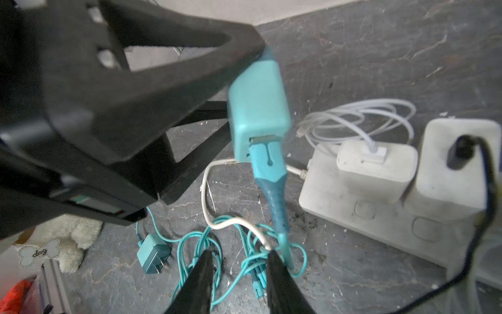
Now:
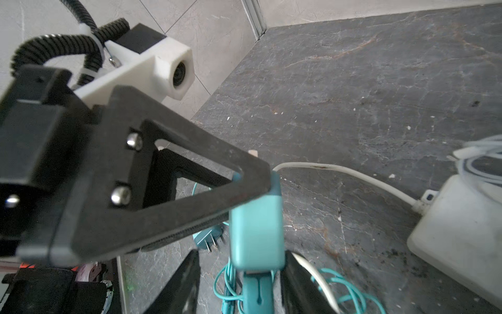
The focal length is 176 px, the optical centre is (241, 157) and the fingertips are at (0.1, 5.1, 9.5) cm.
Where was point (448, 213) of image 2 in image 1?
[316, 174]
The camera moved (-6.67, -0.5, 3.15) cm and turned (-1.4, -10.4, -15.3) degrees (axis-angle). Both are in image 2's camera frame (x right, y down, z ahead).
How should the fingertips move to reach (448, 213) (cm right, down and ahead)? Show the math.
Same point in image 1: (316, 174)
Lens distortion: small
Corrected for the turn = (316, 174) rotated by (1.4, 10.4, 15.3) degrees = (349, 197)
Disparity in x = 349 − 448 = -99 px
Pixels from centre = 349 − 241 = 108 px
Depth = (focal length × move right − pixels from centre × move ahead) ÷ disparity = (176 × (-6.67) − 108 × 3.15) ÷ (-99) = (-1173.92 − 340.2) ÷ (-99) = -1514.12 ÷ (-99) = 15.3 cm
Right of the camera ≈ 18.0 cm
Down from the camera ≈ 4.6 cm
Offset = (right, down, depth) − fingertips = (18.0, 4.6, 15.3) − (0.1, 5.1, 9.5) = (17.9, -0.5, 5.8) cm
If I closed now, would that point be between the fingertips? no
